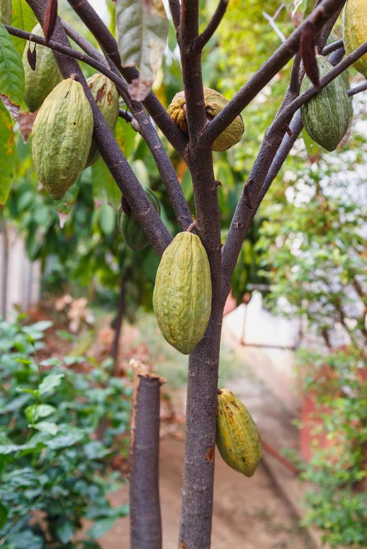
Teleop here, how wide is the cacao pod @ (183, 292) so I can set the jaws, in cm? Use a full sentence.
The cacao pod @ (183, 292) measures 8.1 centimetres across.
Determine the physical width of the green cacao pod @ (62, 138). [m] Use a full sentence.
The width across the green cacao pod @ (62, 138) works out to 0.084 metres.
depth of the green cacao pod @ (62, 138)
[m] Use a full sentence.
The camera sees the green cacao pod @ (62, 138) at a depth of 1.141 metres.
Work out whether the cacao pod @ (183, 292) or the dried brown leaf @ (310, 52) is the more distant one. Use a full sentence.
Of the pair the cacao pod @ (183, 292) and the dried brown leaf @ (310, 52), the one farther out is the cacao pod.
